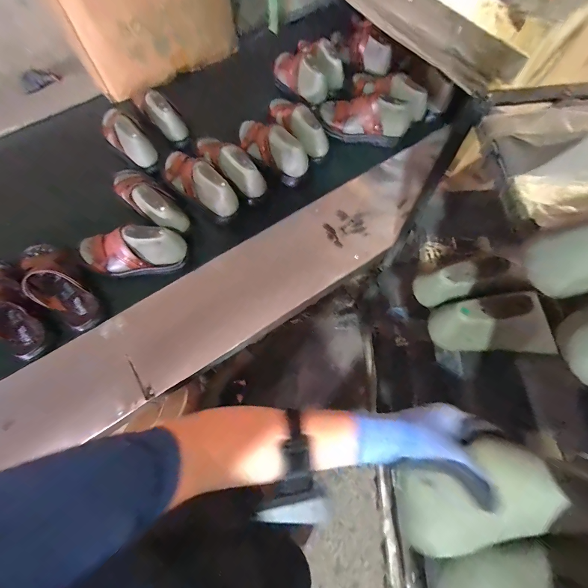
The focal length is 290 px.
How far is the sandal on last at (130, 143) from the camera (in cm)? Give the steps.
Endpoints: (104, 114), (156, 166)
True span ~ 20.0 cm
Span in the image = sqrt((156 - 104)**2 + (166 - 114)**2) = 74 px
Distance from the camera = focal length * true span / span in the image = 290 * 20.0 / 74 = 78.4 cm
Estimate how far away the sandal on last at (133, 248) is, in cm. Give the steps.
Endpoints: (79, 255), (187, 246)
True span ~ 25.5 cm
Span in the image = sqrt((187 - 79)**2 + (255 - 246)**2) = 108 px
Distance from the camera = focal length * true span / span in the image = 290 * 25.5 / 108 = 68.5 cm
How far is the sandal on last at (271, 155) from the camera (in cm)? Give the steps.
Endpoints: (242, 122), (305, 174)
True span ~ 22.4 cm
Span in the image = sqrt((305 - 242)**2 + (174 - 122)**2) = 82 px
Distance from the camera = focal length * true span / span in the image = 290 * 22.4 / 82 = 79.2 cm
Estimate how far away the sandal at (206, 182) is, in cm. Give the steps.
Endpoints: (166, 158), (238, 208)
True span ~ 22.5 cm
Span in the image = sqrt((238 - 166)**2 + (208 - 158)**2) = 88 px
Distance from the camera = focal length * true span / span in the image = 290 * 22.5 / 88 = 74.1 cm
